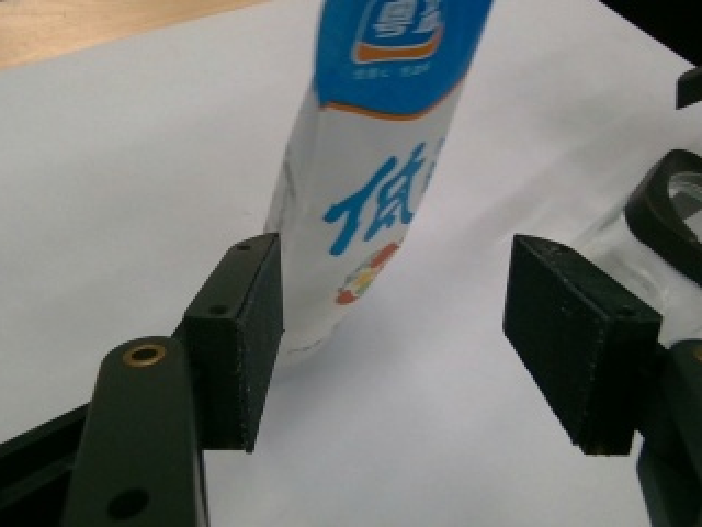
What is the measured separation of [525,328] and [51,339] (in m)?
0.194

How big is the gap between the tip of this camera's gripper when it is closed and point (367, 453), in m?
0.126

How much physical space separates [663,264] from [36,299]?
0.951 ft

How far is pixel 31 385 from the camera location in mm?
190

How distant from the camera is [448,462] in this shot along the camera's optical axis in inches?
8.44

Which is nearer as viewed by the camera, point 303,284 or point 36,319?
point 303,284

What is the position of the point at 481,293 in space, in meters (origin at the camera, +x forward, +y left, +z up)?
(0.272, -0.075, -0.017)

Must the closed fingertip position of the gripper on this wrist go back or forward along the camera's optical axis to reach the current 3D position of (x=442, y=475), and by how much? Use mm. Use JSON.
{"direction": "forward", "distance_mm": 99}

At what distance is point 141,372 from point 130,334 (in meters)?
0.160

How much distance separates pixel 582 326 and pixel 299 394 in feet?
0.514

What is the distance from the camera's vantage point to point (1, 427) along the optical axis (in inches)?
7.06

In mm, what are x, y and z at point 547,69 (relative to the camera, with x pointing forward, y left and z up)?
(431, -178, 176)

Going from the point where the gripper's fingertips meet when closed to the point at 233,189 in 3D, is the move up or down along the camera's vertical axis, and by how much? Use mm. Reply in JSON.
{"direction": "up", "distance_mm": 43}

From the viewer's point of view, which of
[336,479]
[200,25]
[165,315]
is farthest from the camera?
[200,25]

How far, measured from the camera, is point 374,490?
0.656 ft

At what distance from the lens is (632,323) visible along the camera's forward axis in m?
0.072

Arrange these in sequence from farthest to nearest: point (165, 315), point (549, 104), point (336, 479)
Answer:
1. point (549, 104)
2. point (165, 315)
3. point (336, 479)

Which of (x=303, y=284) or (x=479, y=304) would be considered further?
(x=479, y=304)

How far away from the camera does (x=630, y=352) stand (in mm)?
74

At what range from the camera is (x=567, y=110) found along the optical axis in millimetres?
401

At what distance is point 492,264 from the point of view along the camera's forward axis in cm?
28.6

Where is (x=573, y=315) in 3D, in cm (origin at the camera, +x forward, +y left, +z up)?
(8.1, -3.8, -0.9)

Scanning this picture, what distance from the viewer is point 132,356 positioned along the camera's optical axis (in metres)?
0.071

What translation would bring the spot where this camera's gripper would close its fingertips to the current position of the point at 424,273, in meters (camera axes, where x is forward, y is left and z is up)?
(0.159, -0.032, -0.004)

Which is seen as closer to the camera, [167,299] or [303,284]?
[303,284]

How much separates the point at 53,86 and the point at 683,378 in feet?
1.073

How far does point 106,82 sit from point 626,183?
0.373m
